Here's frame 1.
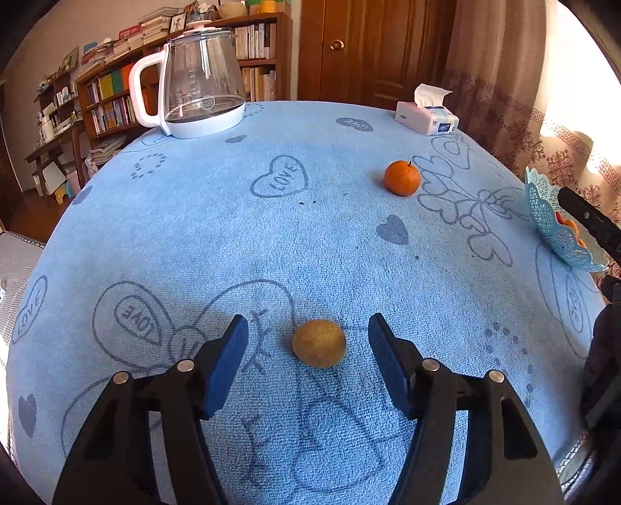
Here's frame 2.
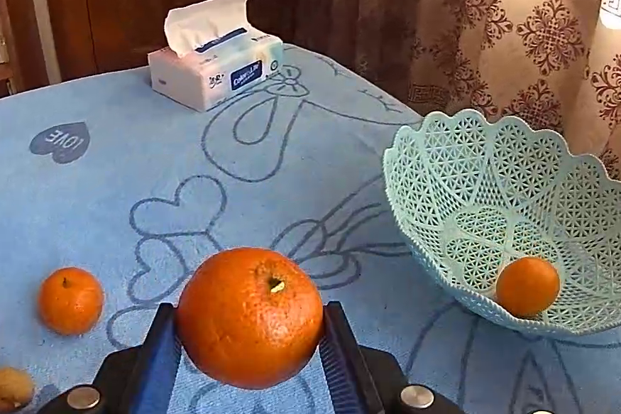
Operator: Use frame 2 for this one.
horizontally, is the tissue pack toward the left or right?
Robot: left
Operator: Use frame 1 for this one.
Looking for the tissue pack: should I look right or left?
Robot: right
